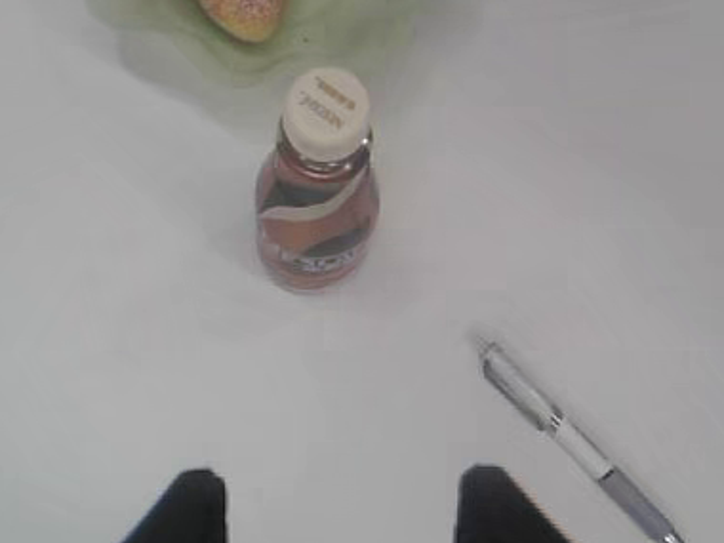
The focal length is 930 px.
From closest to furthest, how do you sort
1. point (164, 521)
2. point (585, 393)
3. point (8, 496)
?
point (164, 521)
point (8, 496)
point (585, 393)

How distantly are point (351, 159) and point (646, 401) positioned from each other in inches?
8.90

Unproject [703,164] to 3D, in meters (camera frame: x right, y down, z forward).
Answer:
(0.187, -0.058, 0.526)

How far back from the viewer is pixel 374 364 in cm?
47.8

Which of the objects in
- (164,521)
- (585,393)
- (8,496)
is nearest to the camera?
(164,521)

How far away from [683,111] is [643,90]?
2.5 cm

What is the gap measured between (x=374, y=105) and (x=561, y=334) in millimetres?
160

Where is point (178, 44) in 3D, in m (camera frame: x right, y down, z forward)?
(-0.101, -0.125, 0.516)

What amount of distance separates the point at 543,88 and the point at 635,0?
0.262 ft

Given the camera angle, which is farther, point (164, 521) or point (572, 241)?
point (572, 241)

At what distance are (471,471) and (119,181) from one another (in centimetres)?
23.6

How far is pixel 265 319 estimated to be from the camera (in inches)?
18.88

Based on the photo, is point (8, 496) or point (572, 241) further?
point (572, 241)

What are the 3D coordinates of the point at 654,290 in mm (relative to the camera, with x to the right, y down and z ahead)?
(154, 10, 502)

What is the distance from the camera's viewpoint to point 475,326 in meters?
0.488

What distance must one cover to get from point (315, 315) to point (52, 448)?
14.5cm

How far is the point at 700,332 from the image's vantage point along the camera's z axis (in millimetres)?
497

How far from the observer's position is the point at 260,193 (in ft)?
1.349

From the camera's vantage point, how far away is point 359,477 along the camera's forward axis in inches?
18.16

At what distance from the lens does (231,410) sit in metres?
0.465

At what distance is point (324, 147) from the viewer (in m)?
0.339

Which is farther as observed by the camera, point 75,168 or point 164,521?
point 75,168

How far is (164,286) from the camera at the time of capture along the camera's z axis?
0.480 meters
